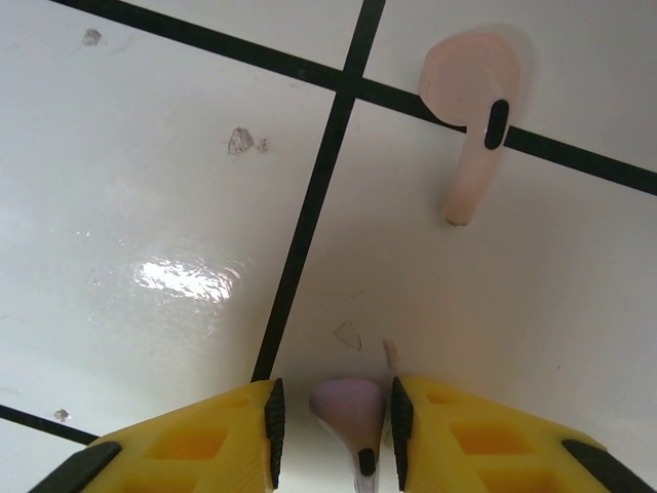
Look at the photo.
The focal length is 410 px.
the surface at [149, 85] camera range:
8.1 centimeters.
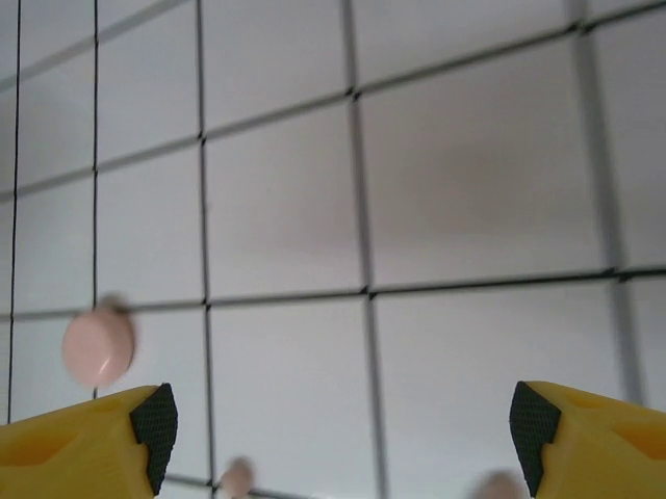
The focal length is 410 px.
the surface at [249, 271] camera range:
22.6 centimeters.
